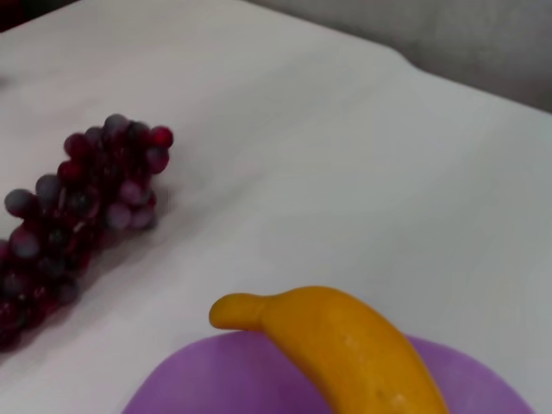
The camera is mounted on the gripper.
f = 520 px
**Estimate the true distance between the point at column 442, row 28 and the point at column 292, row 27. Use millimeters. Digits only.**
186

**Distance from the point at column 191, row 251 to the point at column 182, row 277, in millimeters? Digits only.**
24

**Give the 3D distance separating the point at column 411, row 318 and the point at column 212, row 84. Use millimeters. Digits only.**
336

